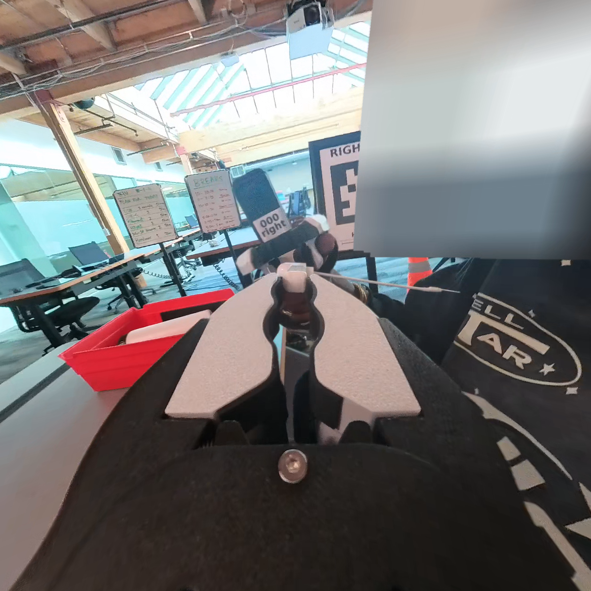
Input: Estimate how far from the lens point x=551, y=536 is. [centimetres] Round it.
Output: 18
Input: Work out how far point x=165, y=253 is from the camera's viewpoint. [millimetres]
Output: 1557
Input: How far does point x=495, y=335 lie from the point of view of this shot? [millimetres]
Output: 256
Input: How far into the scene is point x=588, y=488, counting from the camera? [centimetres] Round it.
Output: 16
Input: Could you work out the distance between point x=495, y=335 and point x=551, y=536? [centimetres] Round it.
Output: 15
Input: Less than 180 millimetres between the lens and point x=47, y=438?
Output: no
